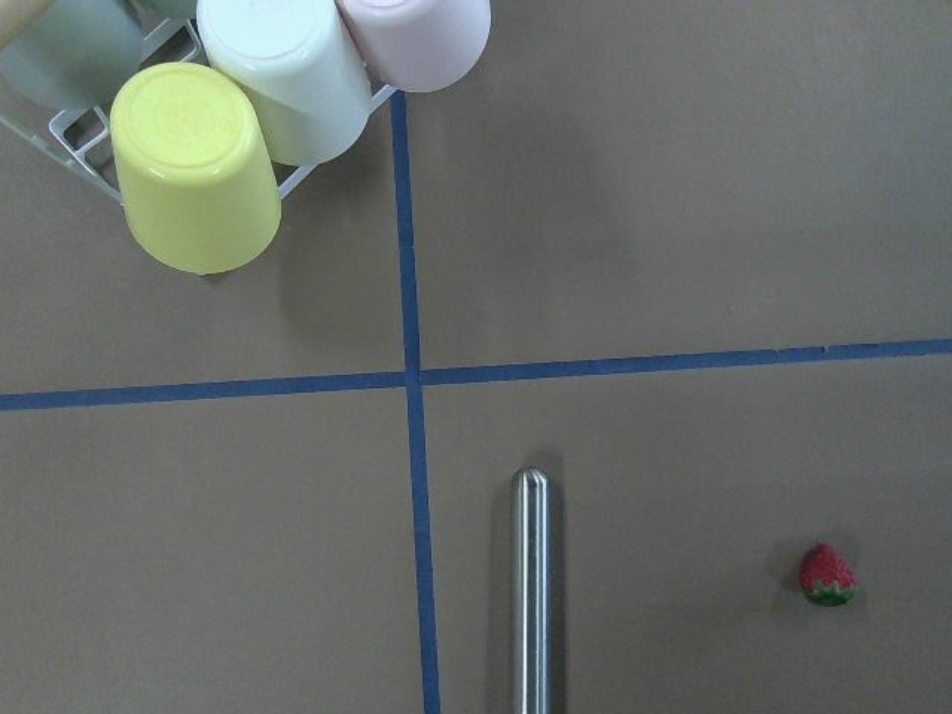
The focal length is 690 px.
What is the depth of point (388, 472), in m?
0.427
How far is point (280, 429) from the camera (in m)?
0.426
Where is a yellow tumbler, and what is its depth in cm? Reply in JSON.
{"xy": [194, 164], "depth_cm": 28.2}
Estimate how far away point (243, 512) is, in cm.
42.1
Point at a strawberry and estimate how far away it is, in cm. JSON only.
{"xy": [827, 580], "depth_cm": 40.8}
